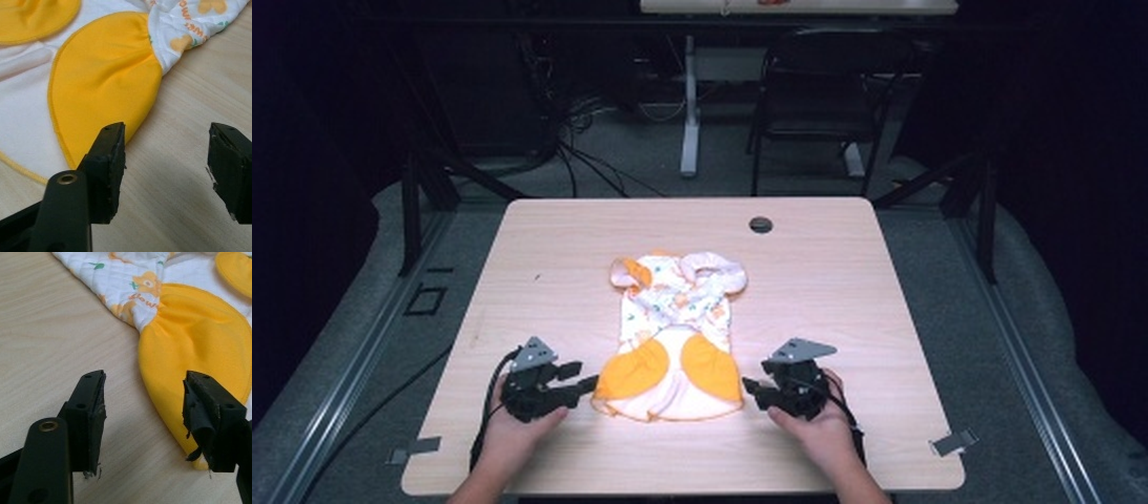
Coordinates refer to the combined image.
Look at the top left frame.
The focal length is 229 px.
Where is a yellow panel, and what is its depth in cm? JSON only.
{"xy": [104, 73], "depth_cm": 15.2}
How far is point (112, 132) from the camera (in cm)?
8.8
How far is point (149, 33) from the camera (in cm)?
16.6
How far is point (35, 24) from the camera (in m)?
0.188
